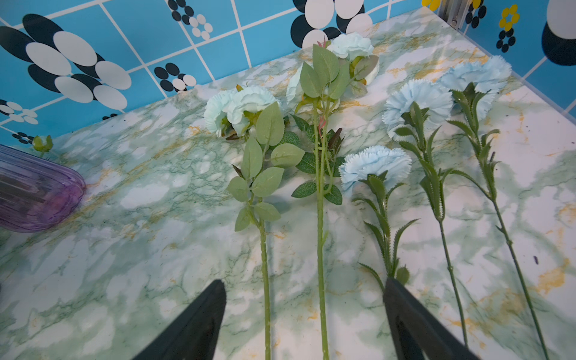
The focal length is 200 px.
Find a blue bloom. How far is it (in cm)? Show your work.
Position in the image: (376, 159)
Opposite edges: (340, 172), (411, 163)
Apparent span = √((411 − 340)² + (172 − 163)²) = 72 px
True span ≈ 7.0 cm
Distance from the camera = focal length × true span ÷ apparent span = 200 × 7.0 ÷ 72 = 19.4 cm
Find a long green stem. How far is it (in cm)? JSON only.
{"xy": [451, 269], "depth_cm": 16.3}
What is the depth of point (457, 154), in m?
0.236
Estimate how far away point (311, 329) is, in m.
0.182
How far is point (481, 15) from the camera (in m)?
0.364
